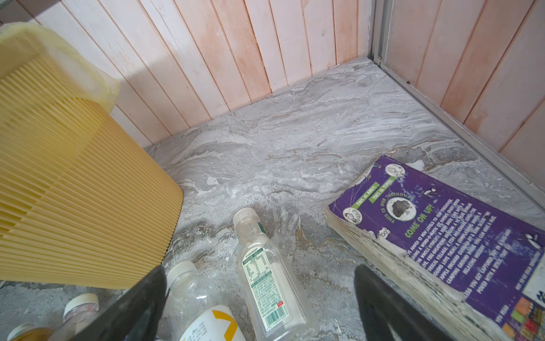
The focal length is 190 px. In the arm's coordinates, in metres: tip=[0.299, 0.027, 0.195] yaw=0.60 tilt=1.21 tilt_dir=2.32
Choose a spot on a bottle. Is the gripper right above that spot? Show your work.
Bottle: at (282, 315)
Going straight down, the gripper lands at: (305, 307)
Offset right in the picture ≈ -0.021 m
Offset up in the picture ≈ -0.005 m
Picture right, in the arm's axes = (cos(yaw), sin(yaw)) = (cos(0.60), sin(0.60)) = (0.825, 0.565)
Picture up, in the arm's axes = (-sin(yaw), cos(yaw)) = (-0.565, 0.825)
Move = offset right × picture right + offset up × picture up = -0.021 × (0.825, 0.565) + (-0.005) × (-0.565, 0.825) = (-0.015, -0.016) m
New position = tip + move = (0.299, 0.027) + (-0.015, -0.016) = (0.284, 0.011) m
Distance to move = √((-0.015)² + (-0.016)²) = 0.022 m
Lined up (within 0.02 m)? 0.022 ≥ 0.02, so no
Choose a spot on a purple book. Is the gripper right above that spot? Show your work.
Purple book: at (479, 249)
Going straight down, the gripper lands at: (305, 307)
Offset right in the picture ≈ 0.173 m
Offset up in the picture ≈ 0.040 m
Picture right, in the arm's axes = (cos(yaw), sin(yaw)) = (cos(0.60), sin(0.60)) = (0.825, 0.565)
Picture up, in the arm's axes = (-sin(yaw), cos(yaw)) = (-0.565, 0.825)
Move = offset right × picture right + offset up × picture up = 0.173 × (0.825, 0.565) + 0.040 × (-0.565, 0.825) = (0.120, 0.131) m
New position = tip + move = (0.299, 0.027) + (0.120, 0.131) = (0.419, 0.158) m
Distance to move = √(0.120² + 0.131²) = 0.178 m
Lined up (within 0.02 m)? 0.178 ≥ 0.02, so no
